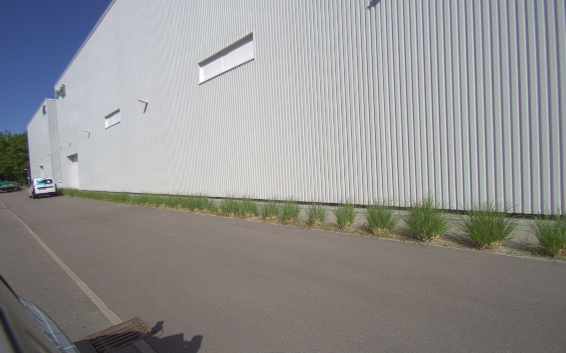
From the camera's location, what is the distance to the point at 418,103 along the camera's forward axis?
23.8 ft

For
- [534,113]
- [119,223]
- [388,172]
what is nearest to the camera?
[534,113]

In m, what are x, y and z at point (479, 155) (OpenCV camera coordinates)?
(4.44, -0.42, 6.51)

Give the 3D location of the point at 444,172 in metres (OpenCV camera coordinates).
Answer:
(3.94, -0.08, 6.99)

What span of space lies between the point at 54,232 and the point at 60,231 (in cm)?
16

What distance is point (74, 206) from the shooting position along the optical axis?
682 inches

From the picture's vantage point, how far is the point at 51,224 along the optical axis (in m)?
10.4

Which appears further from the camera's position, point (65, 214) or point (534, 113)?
point (65, 214)

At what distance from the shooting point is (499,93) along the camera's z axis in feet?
20.1

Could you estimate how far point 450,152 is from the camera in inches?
270

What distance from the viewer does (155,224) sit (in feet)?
29.5

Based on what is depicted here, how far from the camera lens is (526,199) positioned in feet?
19.4

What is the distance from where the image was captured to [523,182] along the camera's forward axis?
595 centimetres

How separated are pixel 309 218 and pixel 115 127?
21.8 metres

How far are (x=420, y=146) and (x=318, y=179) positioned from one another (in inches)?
129

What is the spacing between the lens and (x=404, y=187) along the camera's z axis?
761 cm

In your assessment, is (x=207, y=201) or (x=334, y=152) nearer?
(x=334, y=152)

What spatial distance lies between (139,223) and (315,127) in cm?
637

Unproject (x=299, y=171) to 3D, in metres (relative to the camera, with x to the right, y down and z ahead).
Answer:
(0.71, -0.15, 10.14)

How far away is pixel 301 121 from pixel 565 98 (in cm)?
640

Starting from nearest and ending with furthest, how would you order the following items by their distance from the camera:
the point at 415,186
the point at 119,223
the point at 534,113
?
1. the point at 534,113
2. the point at 415,186
3. the point at 119,223

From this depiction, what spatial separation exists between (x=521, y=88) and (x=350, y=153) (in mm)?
4044

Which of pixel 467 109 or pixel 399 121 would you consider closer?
pixel 467 109
